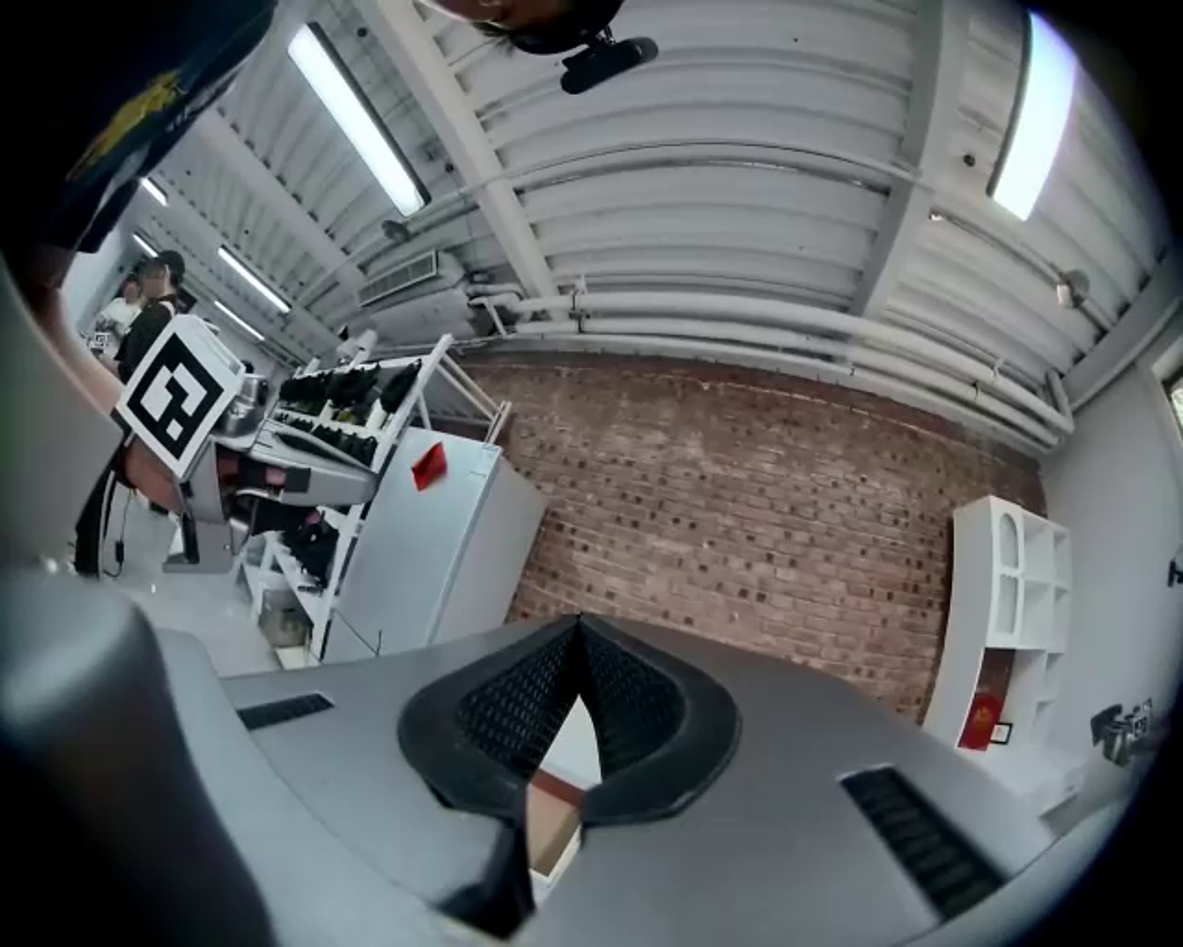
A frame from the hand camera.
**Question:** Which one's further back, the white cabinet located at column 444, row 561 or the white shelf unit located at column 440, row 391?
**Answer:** white shelf unit

